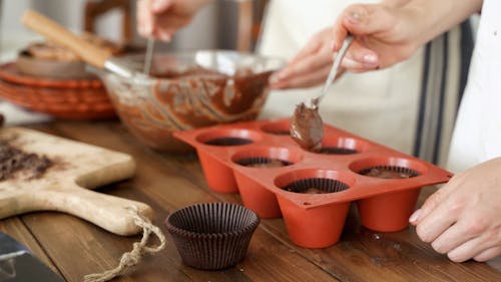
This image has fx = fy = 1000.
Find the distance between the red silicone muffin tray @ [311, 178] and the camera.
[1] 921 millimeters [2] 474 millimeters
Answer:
1
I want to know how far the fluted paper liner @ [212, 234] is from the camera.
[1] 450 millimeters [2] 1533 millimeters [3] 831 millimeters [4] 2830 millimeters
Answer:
3
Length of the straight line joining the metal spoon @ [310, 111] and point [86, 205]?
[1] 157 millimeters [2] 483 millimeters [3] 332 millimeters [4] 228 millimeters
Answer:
4
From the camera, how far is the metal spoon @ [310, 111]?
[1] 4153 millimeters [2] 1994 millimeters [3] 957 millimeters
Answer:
3
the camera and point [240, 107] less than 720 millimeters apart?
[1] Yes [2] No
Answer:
2
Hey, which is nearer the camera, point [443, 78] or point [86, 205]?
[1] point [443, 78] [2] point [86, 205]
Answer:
2
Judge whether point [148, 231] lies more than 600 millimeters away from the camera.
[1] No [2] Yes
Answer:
2
